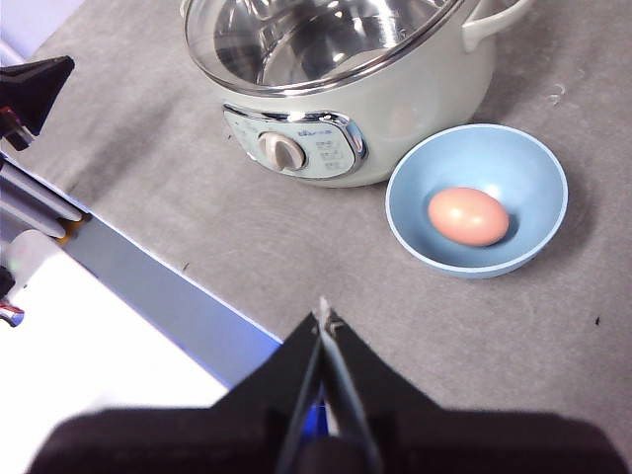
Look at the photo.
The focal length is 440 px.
**The gripper is over the egg located at (466, 214) and must go to the lid. Which way across the image should it move, right or left?**
left

**Cutting away the image from the top down, is the lid gone before the egg located at (466, 214)?**
yes

**A person stands opposite the camera, facing it. Is 'reach right from the egg located at (466, 214)' the right advice for getting the lid?**
yes

